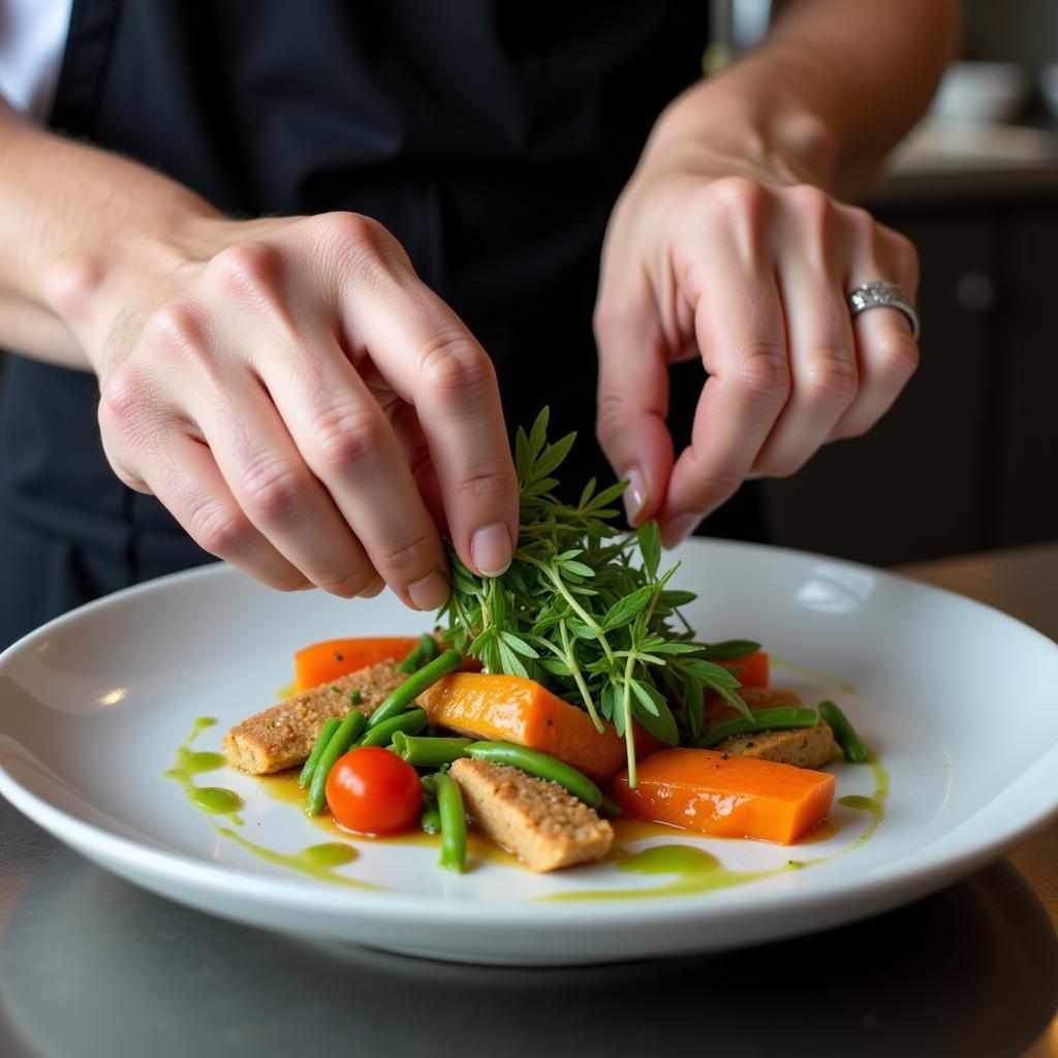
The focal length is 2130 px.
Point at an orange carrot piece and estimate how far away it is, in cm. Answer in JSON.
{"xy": [528, 720], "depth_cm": 57.6}
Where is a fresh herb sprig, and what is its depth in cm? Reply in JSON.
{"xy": [590, 611], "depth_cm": 61.3}
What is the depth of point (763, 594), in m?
0.725
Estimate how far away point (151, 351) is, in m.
0.556
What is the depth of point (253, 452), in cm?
54.5
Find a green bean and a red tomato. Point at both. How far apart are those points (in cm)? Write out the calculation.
Green bean: pixel (537, 767), depth ≈ 57.4 cm
Red tomato: pixel (375, 791), depth ≈ 55.4 cm
Gap in the image plane ≈ 4.3 cm
Depth gap = 57.4 − 55.4 = 2.0 cm
Straight-line distance = √(gap in the image plane² + depth gap²) = √(4.3² + 2.0²) = 4.7 cm
